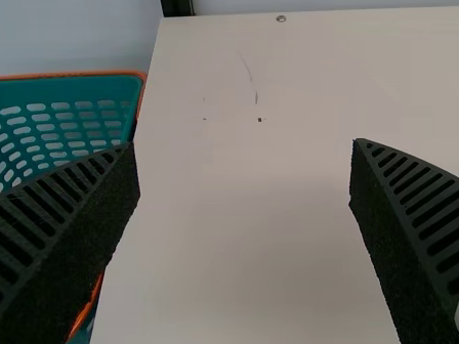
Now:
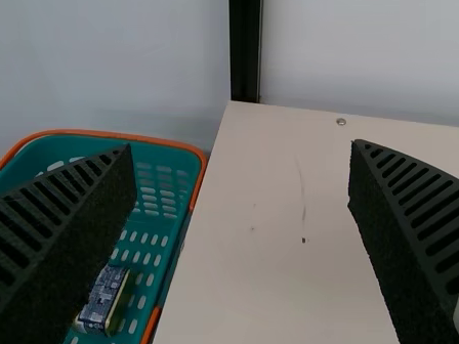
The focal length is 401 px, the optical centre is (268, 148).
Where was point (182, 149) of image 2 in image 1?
[122, 76]
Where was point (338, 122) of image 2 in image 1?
[278, 19]
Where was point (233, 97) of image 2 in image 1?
[165, 14]
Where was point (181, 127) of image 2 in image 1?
[120, 69]
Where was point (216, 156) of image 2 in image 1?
[156, 65]
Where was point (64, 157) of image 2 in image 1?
out of view
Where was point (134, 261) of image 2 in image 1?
hidden
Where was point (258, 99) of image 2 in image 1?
[192, 11]
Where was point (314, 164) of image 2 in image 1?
[259, 57]
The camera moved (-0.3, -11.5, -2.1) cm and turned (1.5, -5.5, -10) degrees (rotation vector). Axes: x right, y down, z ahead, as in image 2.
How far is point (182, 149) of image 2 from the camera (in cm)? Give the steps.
Same point in image 1: (122, 76)
Lens distortion: small
Without the rotation = (122, 76) rotated by (-1.5, 5.5, 10) degrees = (178, 68)
Disparity in y = 68 - 149 = -81 px
Pixels from centre = 68 - 148 = -80 px
Depth = (focal length * move down - pixels from centre * move ahead) / disparity = (401 * (-11.5) - (-80) * (-2.1)) / (-81) = (-4611.5 - 168) / (-81) = -4779.5 / (-81) = 59.0 cm
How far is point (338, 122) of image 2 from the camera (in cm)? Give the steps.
Same point in image 1: (278, 19)
Lens distortion: small
Without the rotation = (278, 19) rotated by (-1.5, 5.5, 10) degrees = (338, 36)
Disparity in y = 36 - 122 = -86 px
Pixels from centre = 36 - 148 = -112 px
Depth = (focal length * move down - pixels from centre * move ahead) / disparity = (401 * (-11.5) - (-112) * (-2.1)) / (-86) = (-4611.5 - 235.2) / (-86) = -4846.7 / (-86) = 56.4 cm
